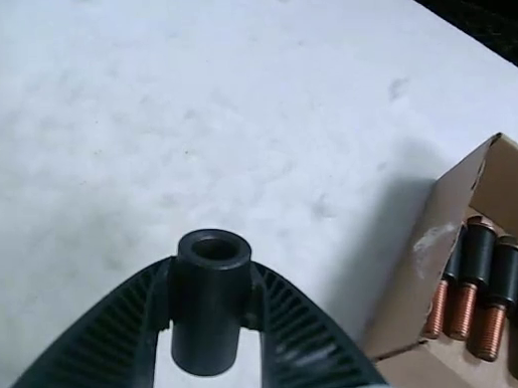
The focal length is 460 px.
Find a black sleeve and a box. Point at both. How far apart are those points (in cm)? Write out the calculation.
Black sleeve: at (208, 301), depth ≈ 11.7 cm
Box: at (432, 266), depth ≈ 20.0 cm
Offset in the image plane ≈ 9.4 cm
Depth offset = 20.0 − 11.7 = 8.3 cm
Distance = √(offset in the image plane² + depth offset²) = √(9.4² + 8.3²) = 12.5 cm
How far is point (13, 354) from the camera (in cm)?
17.5
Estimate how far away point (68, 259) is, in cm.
19.9
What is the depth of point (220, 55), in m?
0.29
